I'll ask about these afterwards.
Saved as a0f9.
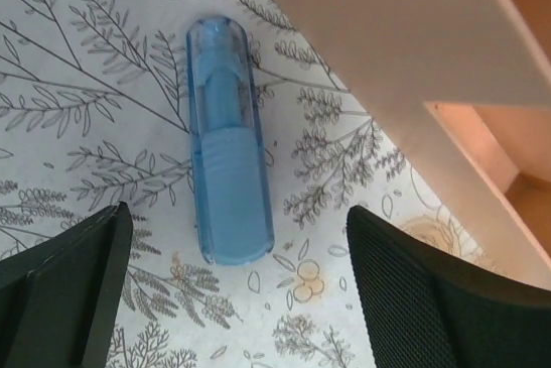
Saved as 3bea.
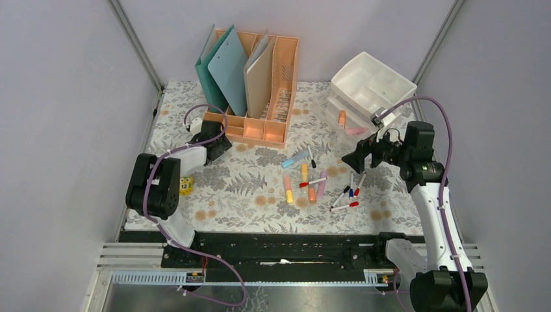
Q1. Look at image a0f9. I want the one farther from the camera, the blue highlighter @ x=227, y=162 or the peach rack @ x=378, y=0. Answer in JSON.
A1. {"value": "blue highlighter"}

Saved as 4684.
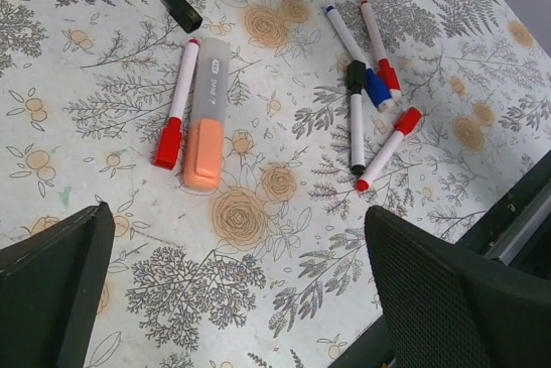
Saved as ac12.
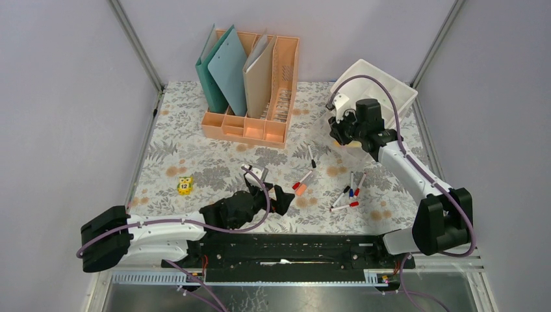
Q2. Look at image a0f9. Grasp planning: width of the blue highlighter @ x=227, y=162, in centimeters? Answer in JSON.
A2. {"value_cm": 2.4}

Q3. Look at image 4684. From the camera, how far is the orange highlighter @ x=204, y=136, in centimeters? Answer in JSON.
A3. {"value_cm": 28.2}

